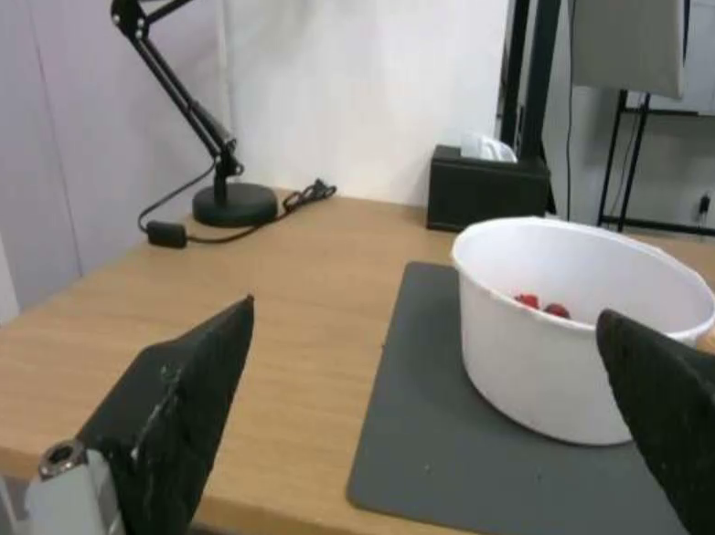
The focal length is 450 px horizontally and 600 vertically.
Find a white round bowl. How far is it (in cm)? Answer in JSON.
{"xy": [534, 365], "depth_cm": 36.3}
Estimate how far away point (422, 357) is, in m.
0.487
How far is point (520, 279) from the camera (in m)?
0.527
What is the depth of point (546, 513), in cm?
33.4
